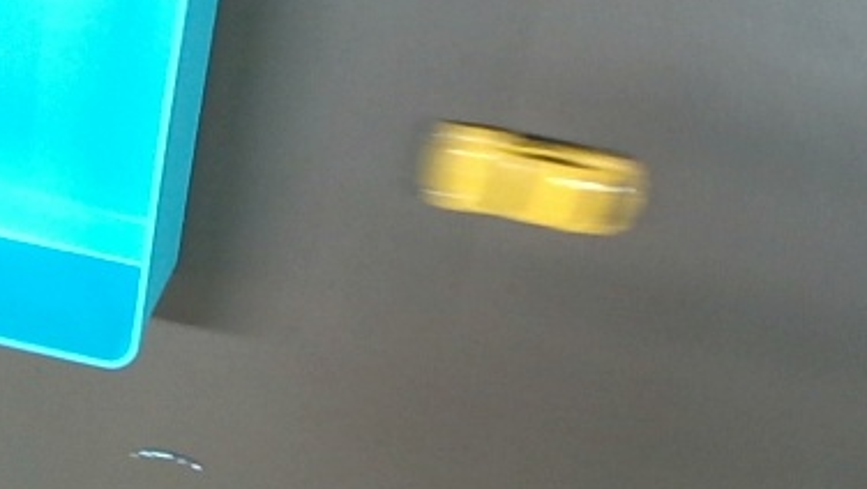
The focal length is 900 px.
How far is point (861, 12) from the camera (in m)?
0.482
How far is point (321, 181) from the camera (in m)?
0.507
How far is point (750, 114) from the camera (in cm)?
50.0
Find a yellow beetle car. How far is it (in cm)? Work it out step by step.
Pixel: (485, 171)
Edge pixels: (422, 159), (644, 201)
Size in the image = sqrt((644 - 422)^2 + (201 - 159)^2) = 226 px
True size: about 12.9 cm
Distance = focal length * true size / size in the image = 900 * 12.9 / 226 = 51.4 cm
